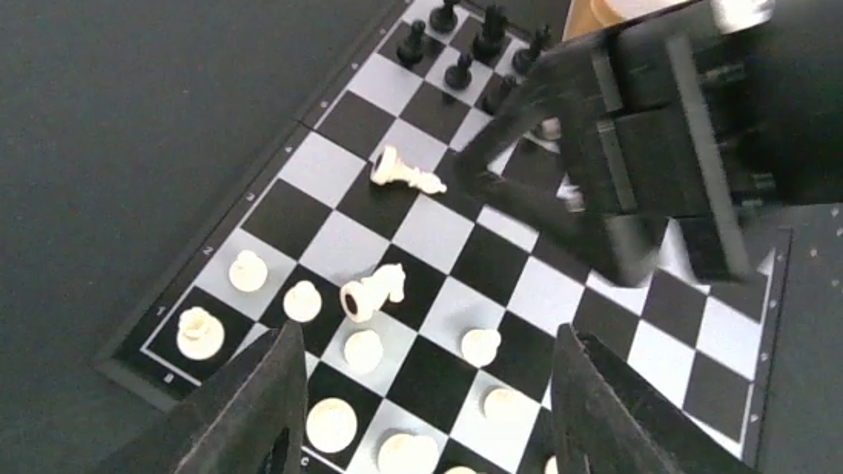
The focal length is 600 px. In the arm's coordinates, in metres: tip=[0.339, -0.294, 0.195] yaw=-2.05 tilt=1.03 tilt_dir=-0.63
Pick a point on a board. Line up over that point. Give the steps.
Board: at (310, 212)
Spot straight below the gripper: (327, 463)
Offset right in the picture ≈ -0.018 m
Offset up in the picture ≈ 0.107 m
Picture right, in the arm's axes = (cos(yaw), sin(yaw)) = (cos(-2.05), sin(-2.05)) = (-0.461, -0.887)
Picture up, in the arm's axes = (-sin(yaw), cos(yaw)) = (0.887, -0.461)
Move = offset right * picture right + offset up * picture up = -0.018 * (-0.461, -0.887) + 0.107 * (0.887, -0.461) = (0.103, -0.033) m
New position = tip + move = (0.339, -0.294) + (0.103, -0.033) = (0.442, -0.327) m
Distance to move = sqrt(0.103^2 + (-0.033)^2) = 0.108 m
Already lined up (within 0.02 m)? 0.108 >= 0.02, so no
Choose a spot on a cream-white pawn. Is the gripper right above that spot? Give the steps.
Cream-white pawn: at (389, 167)
Spot straight below the gripper: (327, 463)
Offset right in the picture ≈ 0.015 m
Offset up in the picture ≈ 0.126 m
Picture right, in the arm's axes = (cos(yaw), sin(yaw)) = (cos(-2.05), sin(-2.05)) = (-0.461, -0.887)
Picture up, in the arm's axes = (-sin(yaw), cos(yaw)) = (0.887, -0.461)
Move = offset right * picture right + offset up * picture up = 0.015 * (-0.461, -0.887) + 0.126 * (0.887, -0.461) = (0.105, -0.071) m
New position = tip + move = (0.339, -0.294) + (0.105, -0.071) = (0.444, -0.365) m
Distance to move = sqrt(0.105^2 + (-0.071)^2) = 0.127 m
Lined up (within 0.02 m)? 0.127 >= 0.02, so no
